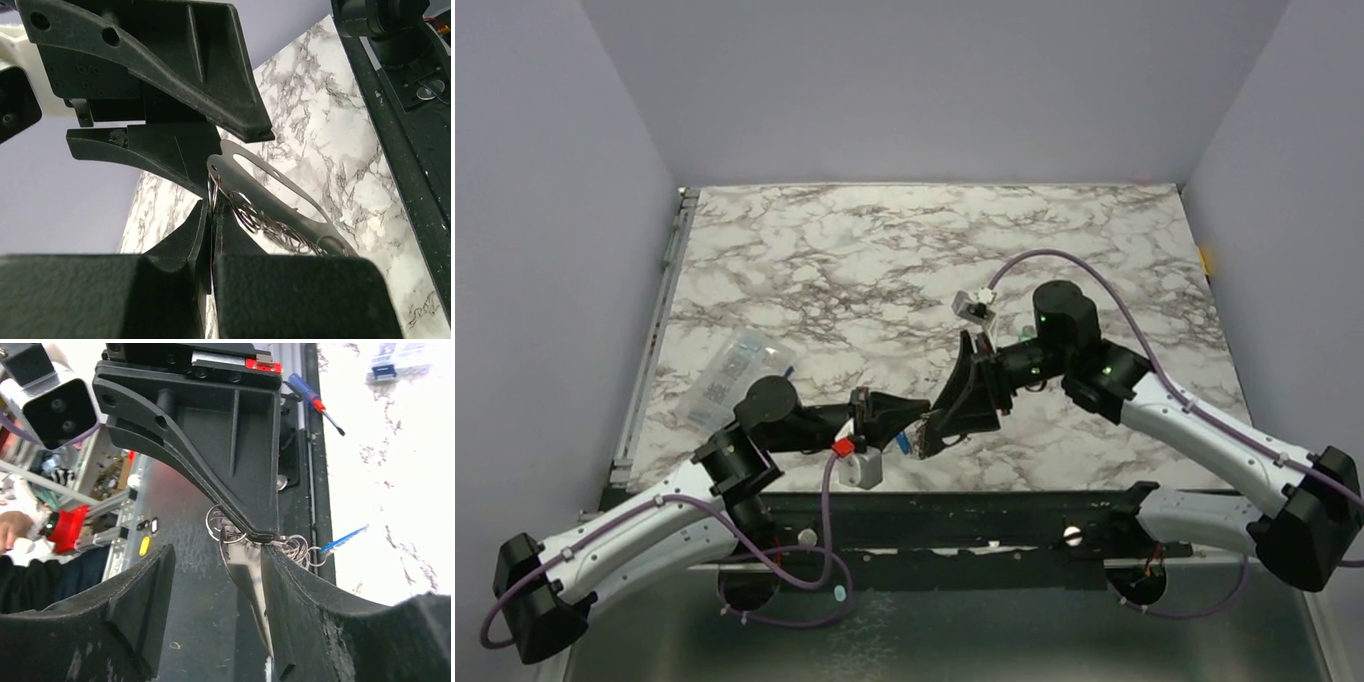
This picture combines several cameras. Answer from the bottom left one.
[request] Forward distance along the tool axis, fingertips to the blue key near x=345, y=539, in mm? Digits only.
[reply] 127
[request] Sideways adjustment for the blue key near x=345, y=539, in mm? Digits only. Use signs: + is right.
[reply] 161
